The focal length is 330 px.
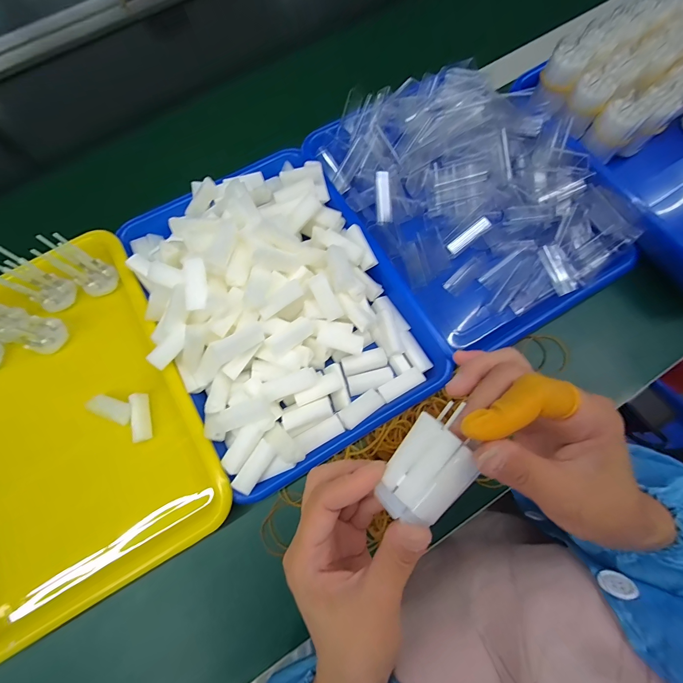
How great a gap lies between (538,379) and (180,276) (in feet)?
0.94

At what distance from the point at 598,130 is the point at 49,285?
0.61 meters

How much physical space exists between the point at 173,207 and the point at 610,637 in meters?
0.53

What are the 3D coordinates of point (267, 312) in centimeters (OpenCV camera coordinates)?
(-6.9, -2.7, 30.6)

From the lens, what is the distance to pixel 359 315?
1.041ft

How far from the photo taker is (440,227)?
370 millimetres

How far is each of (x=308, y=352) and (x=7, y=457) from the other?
0.34 meters

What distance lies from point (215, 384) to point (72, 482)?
0.25 m

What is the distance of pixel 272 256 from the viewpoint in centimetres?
31.4

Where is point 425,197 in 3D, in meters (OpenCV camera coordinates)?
(0.097, -0.167, 0.382)

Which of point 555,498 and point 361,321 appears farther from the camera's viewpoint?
point 361,321

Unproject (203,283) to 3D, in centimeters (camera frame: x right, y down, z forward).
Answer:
(-12.3, -5.2, 29.5)

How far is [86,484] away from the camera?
403 mm

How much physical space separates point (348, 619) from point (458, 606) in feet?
0.40

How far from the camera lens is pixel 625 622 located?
193mm

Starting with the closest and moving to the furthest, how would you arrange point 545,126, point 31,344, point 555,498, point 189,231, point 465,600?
point 555,498 → point 465,600 → point 189,231 → point 31,344 → point 545,126

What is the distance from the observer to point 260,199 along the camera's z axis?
36.9 centimetres

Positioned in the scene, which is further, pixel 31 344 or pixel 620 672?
pixel 31 344

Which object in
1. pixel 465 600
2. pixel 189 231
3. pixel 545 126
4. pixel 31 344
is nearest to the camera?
pixel 465 600

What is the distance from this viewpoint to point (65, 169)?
1.21 meters

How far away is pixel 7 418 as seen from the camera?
366mm

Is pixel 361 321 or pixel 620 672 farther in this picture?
pixel 361 321

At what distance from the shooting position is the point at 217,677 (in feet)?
3.00
